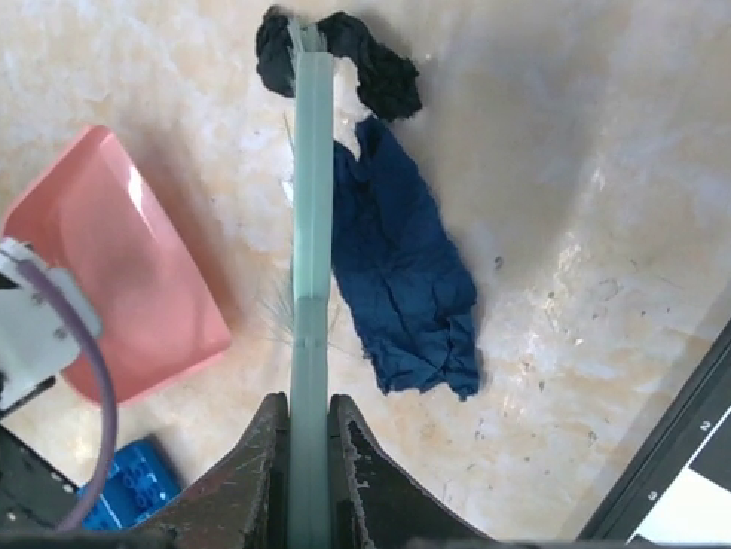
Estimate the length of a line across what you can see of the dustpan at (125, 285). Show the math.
True size ~ 14.9 cm
Opposite edges: (49, 170), (185, 374)
Apparent size = sqrt((185 - 49)**2 + (374 - 170)**2) = 245 px
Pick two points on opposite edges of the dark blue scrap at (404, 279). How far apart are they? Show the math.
True size ~ 11.1 cm
Opposite edges: (355, 158), (446, 383)
Apparent size = sqrt((446 - 355)**2 + (383 - 158)**2) = 243 px
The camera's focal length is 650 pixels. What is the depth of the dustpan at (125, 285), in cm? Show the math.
Depth = focal length * true size / apparent size = 650 * 14.9 / 245 = 39.5 cm
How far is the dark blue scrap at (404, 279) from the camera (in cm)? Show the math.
Depth = focal length * true size / apparent size = 650 * 11.1 / 243 = 29.7 cm
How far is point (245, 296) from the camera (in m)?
0.364
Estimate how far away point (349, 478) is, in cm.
9.6
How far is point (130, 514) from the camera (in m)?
0.440
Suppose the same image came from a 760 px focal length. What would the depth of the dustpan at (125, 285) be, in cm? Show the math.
Depth = focal length * true size / apparent size = 760 * 14.9 / 245 = 46.2 cm
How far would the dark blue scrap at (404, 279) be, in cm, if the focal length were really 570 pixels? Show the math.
Depth = focal length * true size / apparent size = 570 * 11.1 / 243 = 26.0 cm
